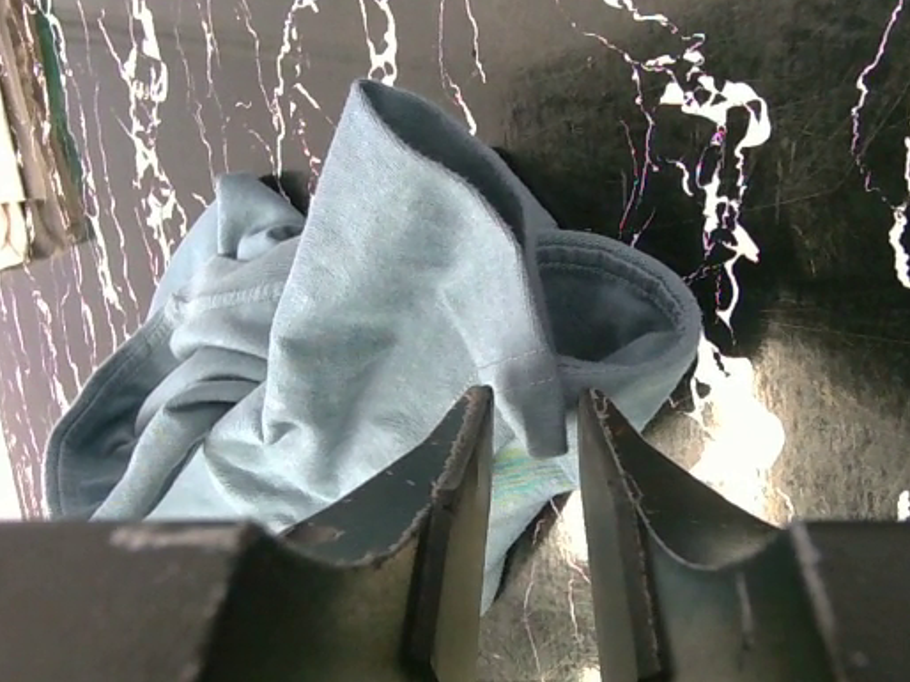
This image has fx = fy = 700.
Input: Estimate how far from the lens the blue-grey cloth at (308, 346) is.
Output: ~18.3 cm
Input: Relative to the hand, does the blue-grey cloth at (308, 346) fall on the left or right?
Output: left
